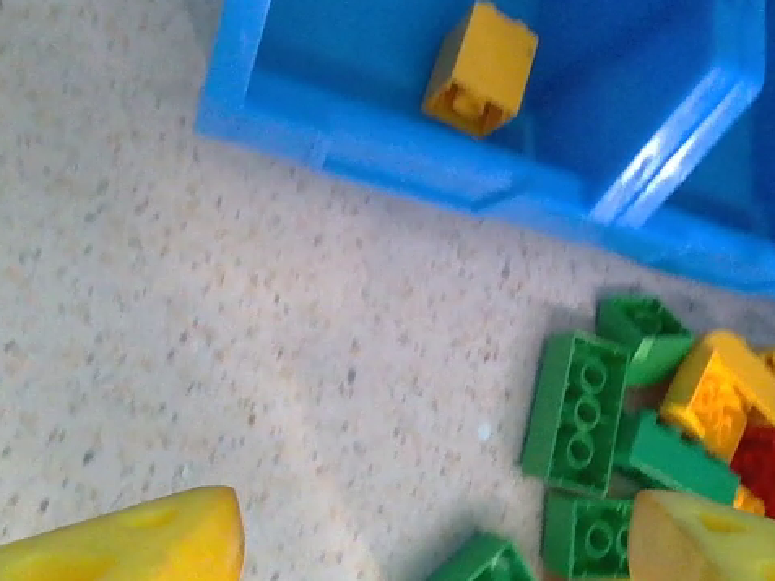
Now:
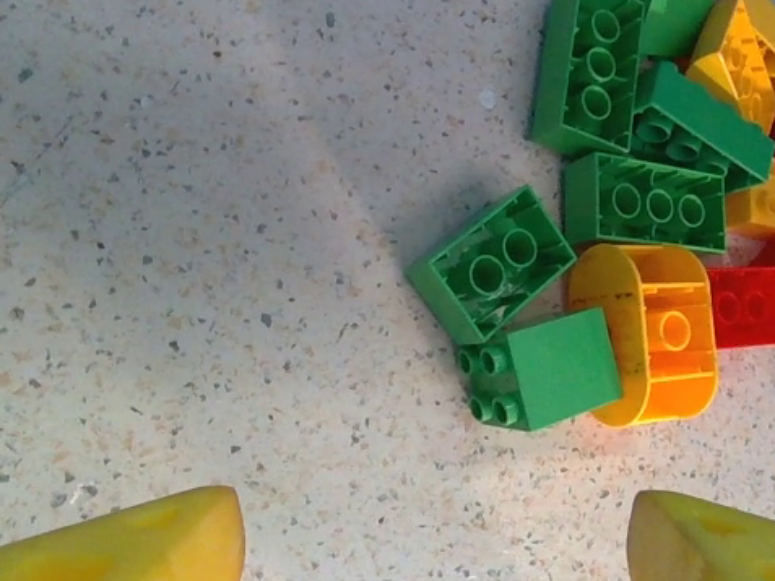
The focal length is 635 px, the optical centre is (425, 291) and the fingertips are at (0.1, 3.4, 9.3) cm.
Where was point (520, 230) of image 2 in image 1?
out of view
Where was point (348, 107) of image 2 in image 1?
[360, 455]
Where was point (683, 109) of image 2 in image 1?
[657, 457]
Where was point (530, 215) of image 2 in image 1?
[510, 567]
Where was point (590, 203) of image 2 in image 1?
[566, 547]
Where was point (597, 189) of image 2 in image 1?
[572, 535]
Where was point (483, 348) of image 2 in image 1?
out of view
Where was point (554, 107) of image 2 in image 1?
[544, 448]
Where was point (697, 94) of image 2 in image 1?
[671, 440]
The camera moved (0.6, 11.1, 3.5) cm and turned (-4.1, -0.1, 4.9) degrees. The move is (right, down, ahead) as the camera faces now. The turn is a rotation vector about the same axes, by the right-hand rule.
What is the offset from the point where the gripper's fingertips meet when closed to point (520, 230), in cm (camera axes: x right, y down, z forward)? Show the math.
Same point in image 1: out of view, so can't triangulate
Depth by eye ≈ 21.1 cm
Right of the camera = (x - centre x) * depth / focal length = (520 - 425) * 21.1 / 635 = 3.2 cm
Down from the camera = (y - centre y) * depth / focal length = (230 - 291) * 21.1 / 635 = -2.0 cm
From the fingertips = (right, down, depth) - fingertips = (3.2, -2.0, 21.1) - (0.1, 3.4, 9.3) = (3.1, -5.4, 11.8) cm
Would the fingertips close on that exact spot? no
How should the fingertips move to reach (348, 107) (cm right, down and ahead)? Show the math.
Same point in image 1: (360, 455)
Lens distortion: small
Without the rotation = (360, 455) rotated by (4.1, 0.1, -4.9) degrees = (374, 412)
Shift in y = 412 - 107 = 305 px
Pixels from centre = 412 - 291 = 121 px
Depth = (focal length * move down - pixels from centre * move ahead) / shift = (635 * 11.1 - 121 * 3.5) / 305 = (7048.5 - 423.5) / 305 = 6625 / 305 = 21.7 cm
Right of the camera = (x - centre x) * depth / focal length = (348 - 425) * 21.7 / 635 = -2.6 cm
Down from the camera = (y - centre y) * depth / focal length = (107 - 291) * 21.7 / 635 = -6.3 cm
From the fingertips = (right, down, depth) - fingertips = (-2.6, -6.3, 21.7) - (0.1, 3.4, 9.3) = (-2.7, -9.7, 12.4) cm
Would the fingertips close on that exact spot? no
